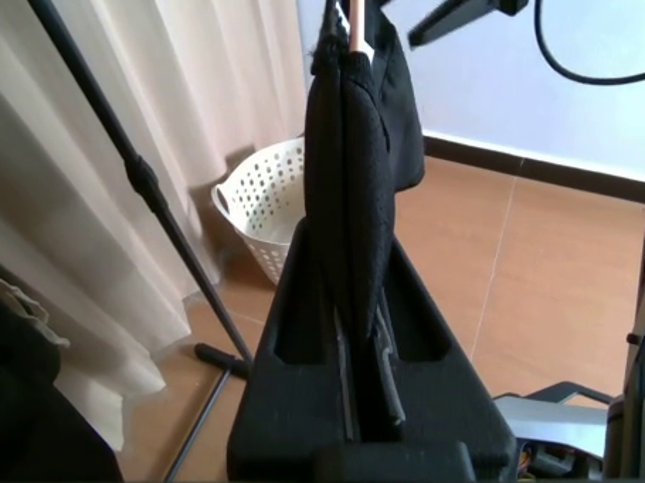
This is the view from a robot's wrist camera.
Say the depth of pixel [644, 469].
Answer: about 35.9 cm
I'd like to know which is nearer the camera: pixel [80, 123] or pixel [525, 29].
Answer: pixel [80, 123]
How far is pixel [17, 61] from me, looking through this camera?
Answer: about 70.2 cm
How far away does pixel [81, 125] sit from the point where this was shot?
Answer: about 84.9 cm
